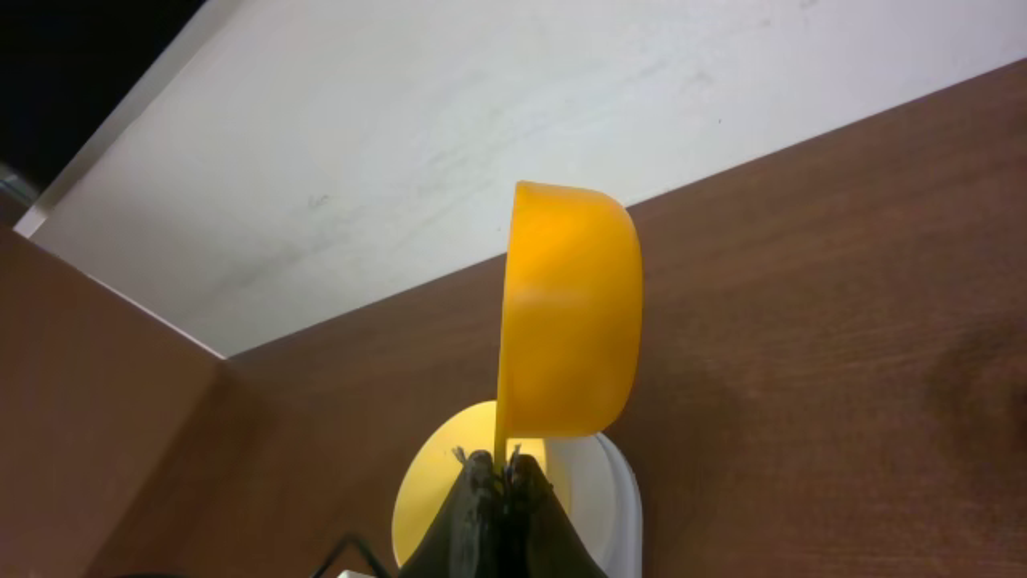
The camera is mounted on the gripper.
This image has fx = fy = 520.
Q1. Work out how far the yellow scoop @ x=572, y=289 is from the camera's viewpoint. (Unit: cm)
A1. The camera sees the yellow scoop @ x=572, y=289 at a depth of 9 centimetres.

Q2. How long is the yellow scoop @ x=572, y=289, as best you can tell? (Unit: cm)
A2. Measured end to end, the yellow scoop @ x=572, y=289 is approximately 5 centimetres.

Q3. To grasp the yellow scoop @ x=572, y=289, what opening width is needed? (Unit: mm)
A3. The estimated width of the yellow scoop @ x=572, y=289 is 26 millimetres.

